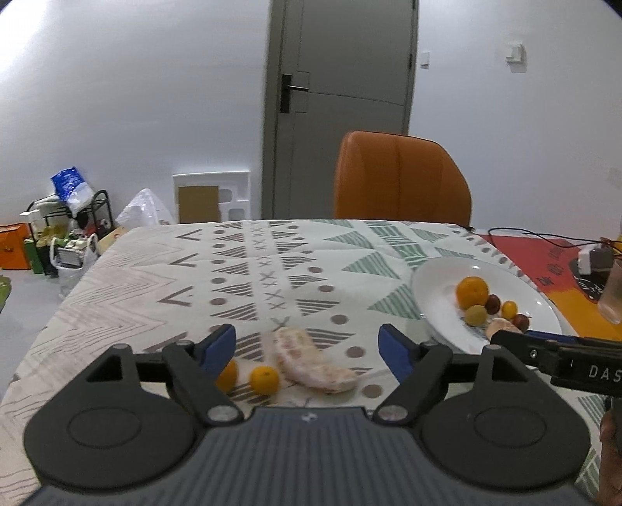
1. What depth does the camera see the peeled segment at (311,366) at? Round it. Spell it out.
twenty-three centimetres
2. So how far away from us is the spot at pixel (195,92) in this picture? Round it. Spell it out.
one hundred thirty-four centimetres
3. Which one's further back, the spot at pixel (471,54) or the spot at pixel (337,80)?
the spot at pixel (337,80)
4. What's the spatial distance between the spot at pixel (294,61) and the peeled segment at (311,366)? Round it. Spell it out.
one hundred sixty-four centimetres
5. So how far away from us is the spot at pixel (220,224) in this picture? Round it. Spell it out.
fifty centimetres
